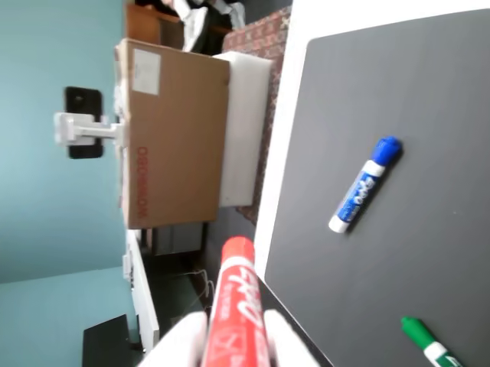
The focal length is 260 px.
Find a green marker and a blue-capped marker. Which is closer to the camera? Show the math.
Green marker: at (425, 342), depth ≈ 23.2 cm
Blue-capped marker: at (364, 185), depth ≈ 28.3 cm
Compare the depths: 23.2 < 28.3
Answer: green marker
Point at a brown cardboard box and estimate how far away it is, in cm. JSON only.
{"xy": [171, 134], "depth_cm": 63.8}
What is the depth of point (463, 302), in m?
0.219
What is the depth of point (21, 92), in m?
2.206
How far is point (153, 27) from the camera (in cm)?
190.7
